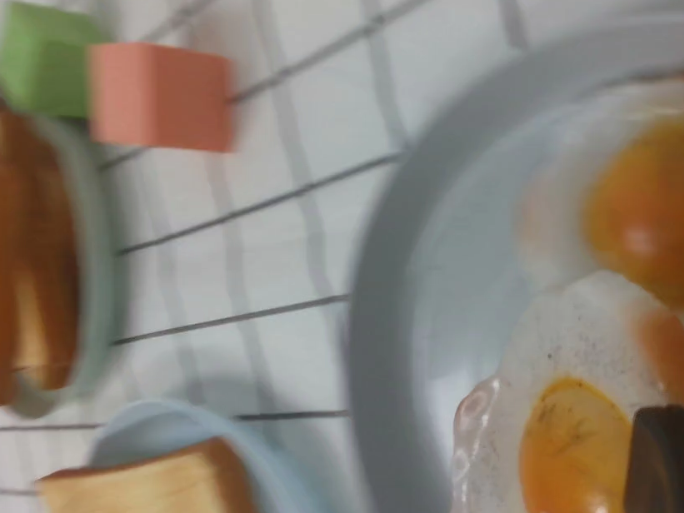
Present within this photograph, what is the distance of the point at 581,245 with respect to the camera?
0.18 metres

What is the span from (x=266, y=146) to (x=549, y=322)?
6.15 inches

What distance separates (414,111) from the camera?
0.716ft

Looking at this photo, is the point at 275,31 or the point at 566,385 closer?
the point at 566,385

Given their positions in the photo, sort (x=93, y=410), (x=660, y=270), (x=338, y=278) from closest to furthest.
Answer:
(x=660, y=270) → (x=338, y=278) → (x=93, y=410)

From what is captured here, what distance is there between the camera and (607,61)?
0.16m

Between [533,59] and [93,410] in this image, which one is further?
[93,410]

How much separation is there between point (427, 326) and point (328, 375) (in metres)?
0.05

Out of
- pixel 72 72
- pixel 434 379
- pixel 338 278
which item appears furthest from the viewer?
pixel 72 72

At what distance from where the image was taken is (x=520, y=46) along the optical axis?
0.622 feet

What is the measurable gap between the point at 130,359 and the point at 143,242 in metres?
0.06

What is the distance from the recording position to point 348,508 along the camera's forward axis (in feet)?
0.85

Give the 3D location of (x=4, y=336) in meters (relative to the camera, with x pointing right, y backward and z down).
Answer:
(-0.155, -0.363, 0.037)

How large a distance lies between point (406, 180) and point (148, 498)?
0.594 feet

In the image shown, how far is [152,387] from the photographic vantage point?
1.146 ft

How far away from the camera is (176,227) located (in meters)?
0.32

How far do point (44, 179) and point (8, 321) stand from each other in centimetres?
6.7

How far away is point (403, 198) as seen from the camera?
0.700 feet

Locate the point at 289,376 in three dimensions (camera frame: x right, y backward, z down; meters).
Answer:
(-0.019, -0.277, 0.044)

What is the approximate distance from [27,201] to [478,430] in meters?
0.27

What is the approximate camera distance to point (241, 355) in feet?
0.98

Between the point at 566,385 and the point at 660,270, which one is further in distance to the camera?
the point at 660,270

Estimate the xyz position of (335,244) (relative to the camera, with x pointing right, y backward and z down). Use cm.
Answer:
(-0.2, -25.1, -0.4)
